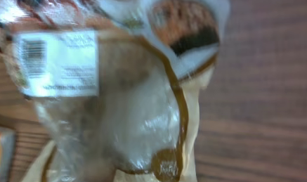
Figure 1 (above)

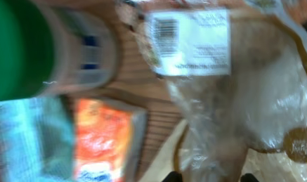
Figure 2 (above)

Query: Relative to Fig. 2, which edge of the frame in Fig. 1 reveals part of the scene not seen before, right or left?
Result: right
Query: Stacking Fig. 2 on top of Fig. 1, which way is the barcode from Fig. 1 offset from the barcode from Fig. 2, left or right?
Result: left
